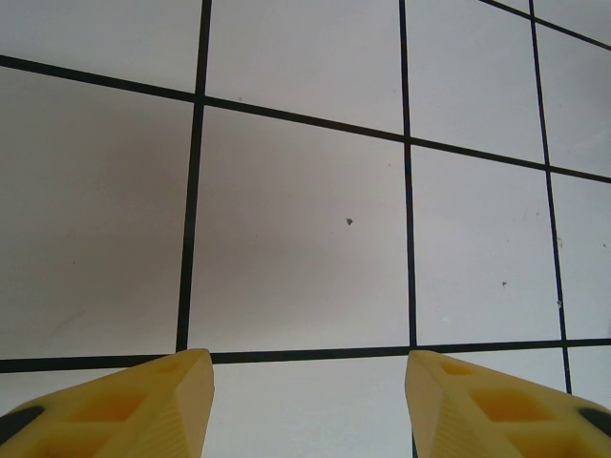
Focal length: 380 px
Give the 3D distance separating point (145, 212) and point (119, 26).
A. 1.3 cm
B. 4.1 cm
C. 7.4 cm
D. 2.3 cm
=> C
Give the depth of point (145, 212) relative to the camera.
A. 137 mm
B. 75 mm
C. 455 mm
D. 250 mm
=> A
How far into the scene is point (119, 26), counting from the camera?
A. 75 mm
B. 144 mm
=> B
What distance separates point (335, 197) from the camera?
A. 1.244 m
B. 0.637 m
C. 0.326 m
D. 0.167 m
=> D
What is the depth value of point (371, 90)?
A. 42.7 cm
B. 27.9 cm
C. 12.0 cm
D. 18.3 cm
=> D
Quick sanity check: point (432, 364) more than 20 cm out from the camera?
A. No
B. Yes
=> A
